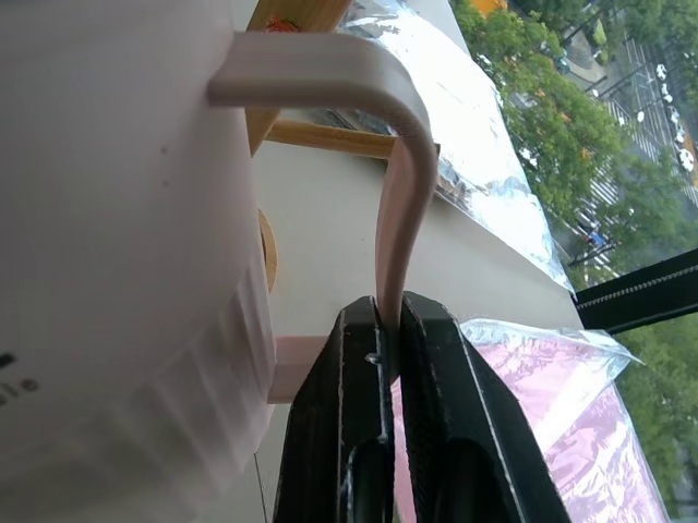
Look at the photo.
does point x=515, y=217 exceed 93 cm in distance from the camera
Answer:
No.
